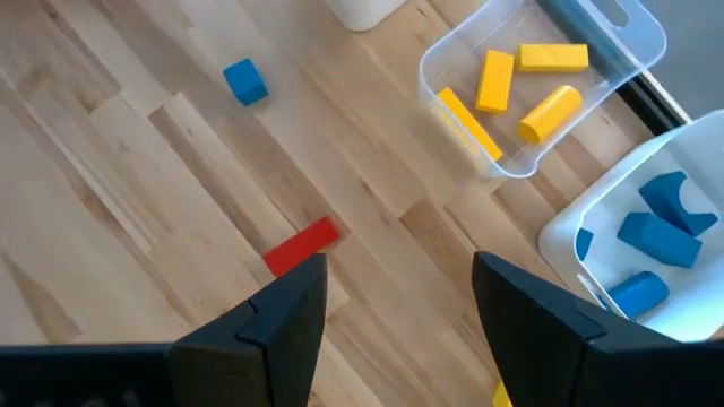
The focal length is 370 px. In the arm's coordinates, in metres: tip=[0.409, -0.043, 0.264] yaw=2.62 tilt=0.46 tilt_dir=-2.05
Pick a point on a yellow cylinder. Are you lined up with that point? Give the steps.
Yellow cylinder: at (561, 103)
Going straight down, the gripper lands at: (382, 247)
Error right in the image ≈ 0.178 m
Error up in the image ≈ 0.145 m
Image right, in the arm's axes = (cos(yaw), sin(yaw)) = (cos(2.62), sin(2.62)) = (-0.867, 0.498)
Image up, in the arm's axes = (-sin(yaw), cos(yaw)) = (-0.498, -0.867)
Move = error right · image right + error up · image up = 0.178 · (-0.867, 0.498) + 0.145 · (-0.498, -0.867) = (-0.227, -0.037) m
New position = tip + move = (0.409, -0.043) + (-0.227, -0.037) = (0.182, -0.080) m
Length of the move = √((-0.227)² + (-0.037)²) = 0.230 m
Lined up (within 0.02 m)? 0.230 ≥ 0.02, so no
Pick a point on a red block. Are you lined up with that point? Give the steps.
Red block: at (318, 236)
Going straight down, the gripper lands at: (382, 247)
Error right in the image ≈ -0.064 m
Error up in the image ≈ 0.012 m
Image right, in the arm's axes = (cos(yaw), sin(yaw)) = (cos(2.62), sin(2.62)) = (-0.867, 0.498)
Image up, in the arm's axes = (-sin(yaw), cos(yaw)) = (-0.498, -0.867)
Move = error right · image right + error up · image up = -0.064 · (-0.867, 0.498) + 0.012 · (-0.498, -0.867) = (0.050, -0.042) m
New position = tip + move = (0.409, -0.043) + (0.050, -0.042) = (0.459, -0.085) m
Length of the move = √(0.050² + (-0.042)²) = 0.065 m
Lined up (within 0.02 m)? 0.065 ≥ 0.02, so no
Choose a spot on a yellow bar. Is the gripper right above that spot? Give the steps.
Yellow bar: at (496, 75)
Going straight down, the gripper lands at: (382, 247)
Error right in the image ≈ 0.116 m
Error up in the image ≈ 0.177 m
Image right, in the arm's axes = (cos(yaw), sin(yaw)) = (cos(2.62), sin(2.62)) = (-0.867, 0.498)
Image up, in the arm's axes = (-sin(yaw), cos(yaw)) = (-0.498, -0.867)
Move = error right · image right + error up · image up = 0.116 · (-0.867, 0.498) + 0.177 · (-0.498, -0.867) = (-0.189, -0.096) m
New position = tip + move = (0.409, -0.043) + (-0.189, -0.096) = (0.220, -0.139) m
Length of the move = √((-0.189)² + (-0.096)²) = 0.212 m
Lined up (within 0.02 m)? 0.212 ≥ 0.02, so no
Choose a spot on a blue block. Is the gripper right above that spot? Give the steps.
Blue block: at (647, 232)
Going straight down, the gripper lands at: (382, 247)
Error right in the image ≈ 0.257 m
Error up in the image ≈ 0.017 m
Image right, in the arm's axes = (cos(yaw), sin(yaw)) = (cos(2.62), sin(2.62)) = (-0.867, 0.498)
Image up, in the arm's axes = (-sin(yaw), cos(yaw)) = (-0.498, -0.867)
Move = error right · image right + error up · image up = 0.257 · (-0.867, 0.498) + 0.017 · (-0.498, -0.867) = (-0.231, 0.113) m
New position = tip + move = (0.409, -0.043) + (-0.231, 0.113) = (0.178, 0.070) m
Length of the move = √((-0.231)² + 0.113²) = 0.257 m
Lined up (within 0.02 m)? 0.257 ≥ 0.02, so no
